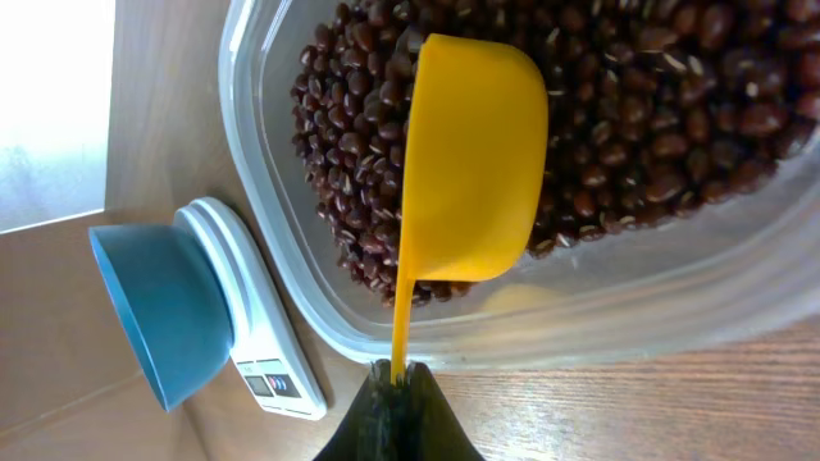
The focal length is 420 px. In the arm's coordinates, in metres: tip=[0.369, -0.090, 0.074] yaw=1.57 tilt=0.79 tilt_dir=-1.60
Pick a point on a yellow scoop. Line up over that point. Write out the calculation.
Yellow scoop: at (477, 136)
Spot straight below the gripper: (451, 349)
Offset right in the image: about -0.004 m
Offset up in the image: about 0.052 m
Image right, in the arm's axes = (cos(yaw), sin(yaw)) = (cos(1.57), sin(1.57)) = (0.001, 1.000)
Image up, in the arm's axes = (-sin(yaw), cos(yaw)) = (-1.000, 0.001)
Move = offset right * image right + offset up * image up = -0.004 * (0.001, 1.000) + 0.052 * (-1.000, 0.001) = (-0.052, -0.004) m
New position = tip + move = (0.369, -0.090) + (-0.052, -0.004) = (0.317, -0.094) m
Length of the move = sqrt((-0.052)^2 + (-0.004)^2) = 0.052 m
Already lined up (within 0.02 m)? 0.052 >= 0.02, so no
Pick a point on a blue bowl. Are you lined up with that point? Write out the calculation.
Blue bowl: at (151, 260)
Spot straight below the gripper: (451, 349)
Offset right in the image: about -0.280 m
Offset up in the image: about -0.076 m, after correcting for the viewing angle (in raw pixels, the point is above the landing spot)
Image right, in the arm's axes = (cos(yaw), sin(yaw)) = (cos(1.57), sin(1.57)) = (0.001, 1.000)
Image up, in the arm's axes = (-sin(yaw), cos(yaw)) = (-1.000, 0.001)
Move = offset right * image right + offset up * image up = -0.280 * (0.001, 1.000) + (-0.076) * (-1.000, 0.001) = (0.076, -0.280) m
New position = tip + move = (0.369, -0.090) + (0.076, -0.280) = (0.445, -0.370) m
Length of the move = sqrt(0.076^2 + (-0.280)^2) = 0.290 m
Lined up (within 0.02 m)? 0.290 >= 0.02, so no
